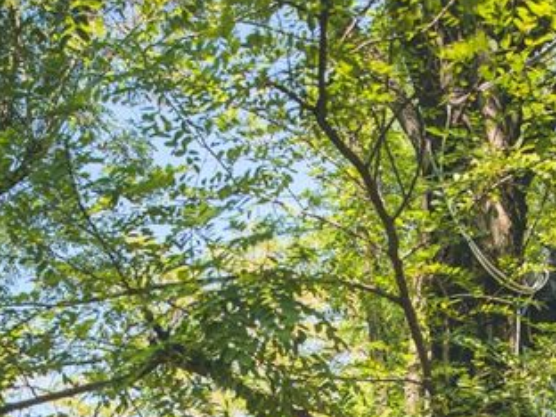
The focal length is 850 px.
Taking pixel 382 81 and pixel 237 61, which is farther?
pixel 237 61

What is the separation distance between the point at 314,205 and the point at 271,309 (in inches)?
131

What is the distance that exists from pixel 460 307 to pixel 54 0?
2.35 meters

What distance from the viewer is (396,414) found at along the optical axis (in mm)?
4347

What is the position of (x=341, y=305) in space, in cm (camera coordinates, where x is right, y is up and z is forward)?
(45, -69, 604)

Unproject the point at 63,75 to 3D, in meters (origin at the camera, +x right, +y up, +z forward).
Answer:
(-0.67, 0.42, 2.81)

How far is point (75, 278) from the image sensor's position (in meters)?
3.16

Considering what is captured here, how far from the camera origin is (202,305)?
257 centimetres

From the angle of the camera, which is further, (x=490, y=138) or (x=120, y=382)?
(x=490, y=138)

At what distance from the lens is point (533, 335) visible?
12.8ft

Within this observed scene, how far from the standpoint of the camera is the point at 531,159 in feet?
10.0

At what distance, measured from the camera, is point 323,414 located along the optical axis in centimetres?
340

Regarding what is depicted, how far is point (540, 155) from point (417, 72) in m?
0.68

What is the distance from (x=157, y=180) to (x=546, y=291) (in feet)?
6.96

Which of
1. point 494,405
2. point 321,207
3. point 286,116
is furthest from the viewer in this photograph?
point 321,207

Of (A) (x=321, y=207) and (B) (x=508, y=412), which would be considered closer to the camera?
(B) (x=508, y=412)

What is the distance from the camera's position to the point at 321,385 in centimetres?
320

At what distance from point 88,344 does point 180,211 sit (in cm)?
58

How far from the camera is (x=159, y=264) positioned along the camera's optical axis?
3059 mm

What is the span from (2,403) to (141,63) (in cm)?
129

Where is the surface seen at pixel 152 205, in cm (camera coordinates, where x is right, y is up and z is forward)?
(-46, 1, 328)

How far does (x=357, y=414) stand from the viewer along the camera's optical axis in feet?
16.1

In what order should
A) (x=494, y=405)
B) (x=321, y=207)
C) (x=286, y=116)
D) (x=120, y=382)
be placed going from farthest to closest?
(x=321, y=207), (x=494, y=405), (x=286, y=116), (x=120, y=382)
